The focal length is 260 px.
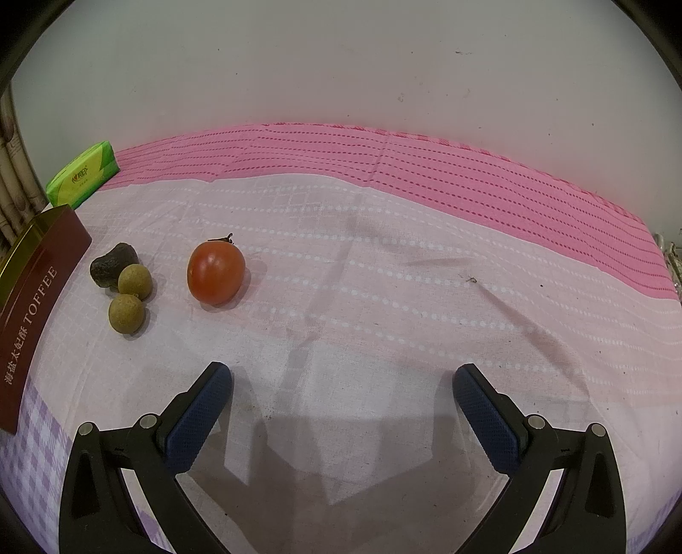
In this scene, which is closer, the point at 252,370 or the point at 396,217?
the point at 252,370

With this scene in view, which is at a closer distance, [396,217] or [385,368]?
[385,368]

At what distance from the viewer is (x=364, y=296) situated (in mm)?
133

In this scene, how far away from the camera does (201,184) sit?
0.211m

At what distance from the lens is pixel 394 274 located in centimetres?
14.2

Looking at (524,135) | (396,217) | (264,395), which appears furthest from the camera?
(524,135)

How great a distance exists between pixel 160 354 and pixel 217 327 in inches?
1.53

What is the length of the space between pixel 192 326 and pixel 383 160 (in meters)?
0.213

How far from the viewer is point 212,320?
0.128 meters

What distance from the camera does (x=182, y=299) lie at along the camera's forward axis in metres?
0.136

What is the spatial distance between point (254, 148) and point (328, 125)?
0.309 ft

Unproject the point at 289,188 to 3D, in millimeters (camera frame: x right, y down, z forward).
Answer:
(-41, -79, 190)

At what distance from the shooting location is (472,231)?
173 millimetres

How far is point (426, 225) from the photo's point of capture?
0.165m

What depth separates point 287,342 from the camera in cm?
12.0

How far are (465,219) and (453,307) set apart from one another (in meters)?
0.090

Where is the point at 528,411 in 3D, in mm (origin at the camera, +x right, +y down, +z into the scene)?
(93, 61, 96)

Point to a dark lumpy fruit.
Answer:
(112, 264)
